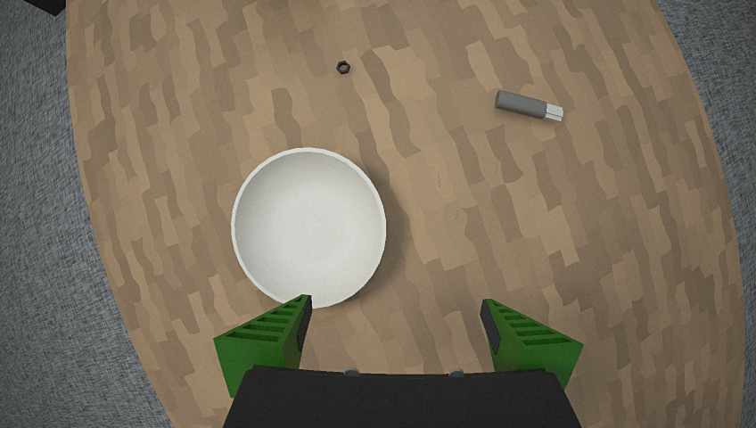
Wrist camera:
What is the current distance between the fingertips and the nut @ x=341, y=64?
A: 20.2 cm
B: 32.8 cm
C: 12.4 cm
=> A
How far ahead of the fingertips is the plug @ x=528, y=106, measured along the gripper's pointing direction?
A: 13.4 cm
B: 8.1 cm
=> A
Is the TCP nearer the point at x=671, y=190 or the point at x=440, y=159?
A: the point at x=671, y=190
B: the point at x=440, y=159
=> B
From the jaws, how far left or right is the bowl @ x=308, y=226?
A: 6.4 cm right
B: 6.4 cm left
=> B
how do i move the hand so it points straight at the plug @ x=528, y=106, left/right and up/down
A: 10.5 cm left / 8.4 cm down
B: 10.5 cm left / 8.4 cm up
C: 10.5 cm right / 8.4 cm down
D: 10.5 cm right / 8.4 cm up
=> D
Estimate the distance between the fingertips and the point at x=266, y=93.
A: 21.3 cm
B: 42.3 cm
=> A
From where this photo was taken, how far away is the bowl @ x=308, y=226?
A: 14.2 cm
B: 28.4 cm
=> B
